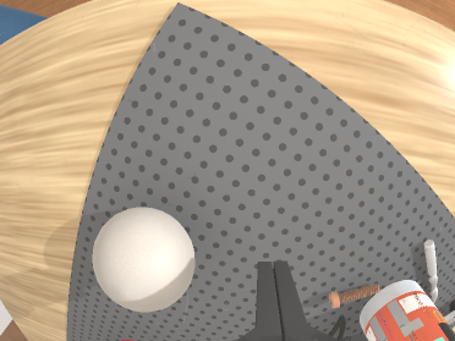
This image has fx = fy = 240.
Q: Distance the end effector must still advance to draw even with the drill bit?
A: 3.9 cm.
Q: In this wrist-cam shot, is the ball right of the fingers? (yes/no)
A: No.
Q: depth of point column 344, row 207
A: 14.0 cm.
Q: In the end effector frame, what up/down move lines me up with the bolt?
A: 5.7 cm down.
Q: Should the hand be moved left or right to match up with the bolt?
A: Right.
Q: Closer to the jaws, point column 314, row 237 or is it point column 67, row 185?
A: Point column 314, row 237.
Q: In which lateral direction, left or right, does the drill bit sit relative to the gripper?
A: Right.
